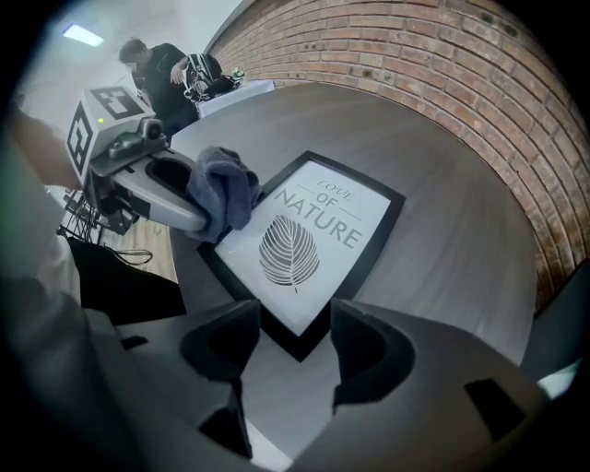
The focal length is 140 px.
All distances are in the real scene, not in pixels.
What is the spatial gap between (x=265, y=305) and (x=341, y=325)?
7.4cm

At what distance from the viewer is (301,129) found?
259 millimetres

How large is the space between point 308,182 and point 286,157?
0.08 m

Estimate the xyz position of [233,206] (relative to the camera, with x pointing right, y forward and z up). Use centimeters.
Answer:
(-5.3, 11.8, 2.3)

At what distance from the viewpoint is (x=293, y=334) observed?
0.350 ft

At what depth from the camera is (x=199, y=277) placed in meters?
0.14

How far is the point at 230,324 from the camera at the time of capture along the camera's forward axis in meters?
0.06

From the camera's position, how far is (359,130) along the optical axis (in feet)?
0.80

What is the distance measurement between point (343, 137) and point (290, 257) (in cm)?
25.1

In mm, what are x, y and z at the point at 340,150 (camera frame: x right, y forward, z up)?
(82, 212, 141)

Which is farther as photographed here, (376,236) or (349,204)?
(349,204)

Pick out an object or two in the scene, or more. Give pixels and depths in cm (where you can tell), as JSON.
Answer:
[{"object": "cloth", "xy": [220, 188], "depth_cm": 10.4}, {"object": "person", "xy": [171, 69]}]

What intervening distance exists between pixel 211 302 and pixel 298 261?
0.10m

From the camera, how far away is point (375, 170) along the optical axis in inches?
7.30

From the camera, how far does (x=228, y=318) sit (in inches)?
2.43

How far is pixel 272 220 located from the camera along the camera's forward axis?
159mm

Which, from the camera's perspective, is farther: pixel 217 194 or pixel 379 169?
pixel 379 169

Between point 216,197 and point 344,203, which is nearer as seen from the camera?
point 216,197
